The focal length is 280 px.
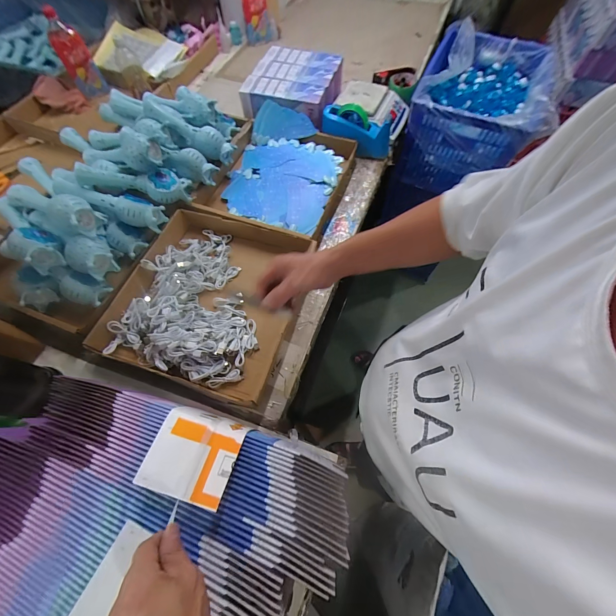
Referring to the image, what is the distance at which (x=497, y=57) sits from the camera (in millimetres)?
1029

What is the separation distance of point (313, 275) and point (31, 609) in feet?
1.53

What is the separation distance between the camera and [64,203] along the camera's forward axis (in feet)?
1.87

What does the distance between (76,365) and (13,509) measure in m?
0.32

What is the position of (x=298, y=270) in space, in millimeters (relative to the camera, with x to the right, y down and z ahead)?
(-13, -49, 371)

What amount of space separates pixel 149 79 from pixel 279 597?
1396 millimetres

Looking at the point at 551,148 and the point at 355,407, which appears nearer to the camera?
the point at 551,148

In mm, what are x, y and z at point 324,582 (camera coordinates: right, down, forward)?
(17, 283, 292)

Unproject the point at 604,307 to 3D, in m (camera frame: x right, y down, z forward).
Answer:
(0.149, 0.000, 0.143)

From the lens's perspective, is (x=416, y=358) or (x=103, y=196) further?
(x=103, y=196)

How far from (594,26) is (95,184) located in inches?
85.66

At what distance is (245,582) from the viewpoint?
29.5 cm

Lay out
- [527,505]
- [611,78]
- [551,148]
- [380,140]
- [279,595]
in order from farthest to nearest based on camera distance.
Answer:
[611,78], [380,140], [279,595], [551,148], [527,505]

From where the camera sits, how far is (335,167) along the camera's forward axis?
0.81 metres

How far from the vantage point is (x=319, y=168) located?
31.48 inches

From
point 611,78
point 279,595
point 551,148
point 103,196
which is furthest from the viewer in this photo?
point 611,78

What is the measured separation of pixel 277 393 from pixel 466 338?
1.329 feet

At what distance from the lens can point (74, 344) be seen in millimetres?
610

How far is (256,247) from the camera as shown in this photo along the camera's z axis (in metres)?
0.74

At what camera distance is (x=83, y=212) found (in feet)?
1.88

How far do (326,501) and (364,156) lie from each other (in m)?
0.89

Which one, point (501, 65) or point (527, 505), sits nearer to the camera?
point (527, 505)

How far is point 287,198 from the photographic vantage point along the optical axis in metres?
0.76
